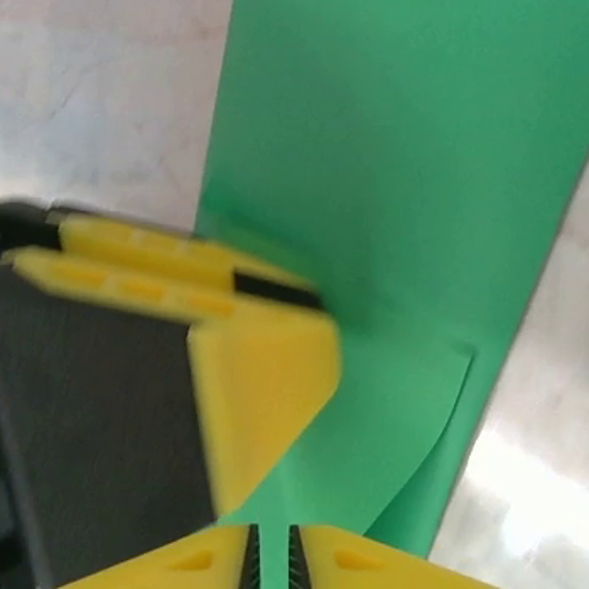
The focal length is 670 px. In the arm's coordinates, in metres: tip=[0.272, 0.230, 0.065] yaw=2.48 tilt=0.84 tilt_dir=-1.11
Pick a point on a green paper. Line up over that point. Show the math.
Green paper: pixel (441, 120)
Going straight down, the gripper lands at: (475, 456)
Offset right in the image ≈ -0.008 m
Offset up in the image ≈ 0.066 m
Image right, in the arm's axes = (cos(yaw), sin(yaw)) = (cos(2.48), sin(2.48)) = (-0.789, 0.614)
Image up, in the arm's axes = (-sin(yaw), cos(yaw)) = (-0.614, -0.789)
Move = offset right × image right + offset up × image up = -0.008 × (-0.789, 0.614) + 0.066 × (-0.614, -0.789) = (-0.034, -0.057) m
New position = tip + move = (0.272, 0.230) + (-0.034, -0.057) = (0.238, 0.173) m
Distance to move = √((-0.034)² + (-0.057)²) = 0.066 m
Lined up to begin with (within 0.02 m)? 0.066 ≥ 0.02, so no
